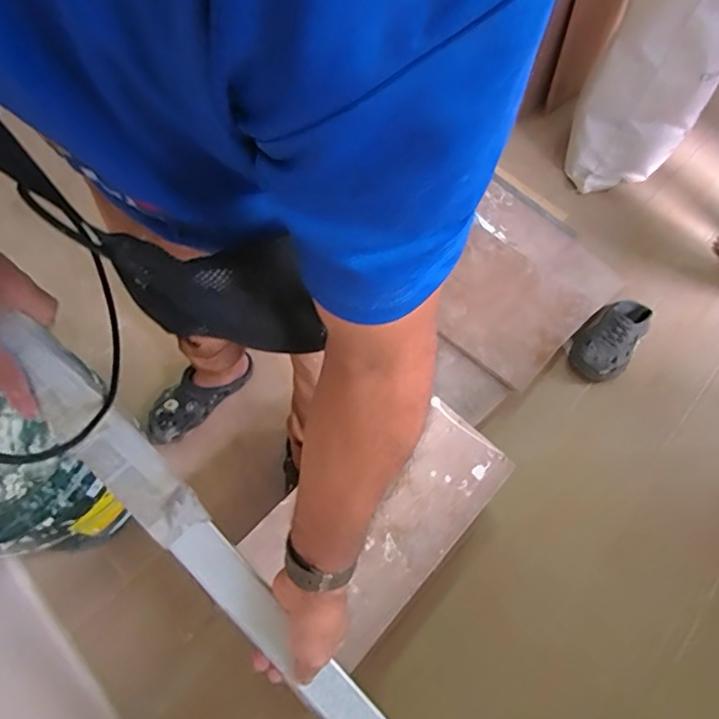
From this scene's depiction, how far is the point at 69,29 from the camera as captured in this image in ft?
0.535

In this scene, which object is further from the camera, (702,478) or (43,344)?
(702,478)

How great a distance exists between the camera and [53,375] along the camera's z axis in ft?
1.471

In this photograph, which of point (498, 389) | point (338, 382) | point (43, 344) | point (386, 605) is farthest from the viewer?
point (498, 389)

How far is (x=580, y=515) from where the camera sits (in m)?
1.190

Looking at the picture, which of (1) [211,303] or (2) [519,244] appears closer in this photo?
(1) [211,303]

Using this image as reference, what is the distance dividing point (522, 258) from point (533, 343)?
0.247 metres

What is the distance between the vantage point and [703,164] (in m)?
1.751

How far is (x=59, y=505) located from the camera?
83.7 centimetres

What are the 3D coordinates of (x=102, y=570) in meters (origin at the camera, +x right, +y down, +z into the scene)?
(-0.472, 0.383, 1.106)

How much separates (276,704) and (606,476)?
0.797 m

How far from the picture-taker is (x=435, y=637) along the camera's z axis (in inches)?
41.40

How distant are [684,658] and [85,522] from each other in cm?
108.1

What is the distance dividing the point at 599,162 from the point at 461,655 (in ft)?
4.319

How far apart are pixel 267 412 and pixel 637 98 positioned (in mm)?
1282

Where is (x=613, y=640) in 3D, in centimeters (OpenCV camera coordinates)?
(47.4, 51.3, 104.5)

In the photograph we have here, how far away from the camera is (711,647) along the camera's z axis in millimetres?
1040

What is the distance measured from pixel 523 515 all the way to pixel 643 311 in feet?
1.923

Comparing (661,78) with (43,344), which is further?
(661,78)

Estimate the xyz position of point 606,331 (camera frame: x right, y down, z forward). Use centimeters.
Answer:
(59.0, -6.9, 126.1)

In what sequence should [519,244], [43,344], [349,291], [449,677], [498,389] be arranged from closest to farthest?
[349,291]
[43,344]
[449,677]
[498,389]
[519,244]

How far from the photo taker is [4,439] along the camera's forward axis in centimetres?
87.0

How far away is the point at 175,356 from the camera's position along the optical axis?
1.305 metres
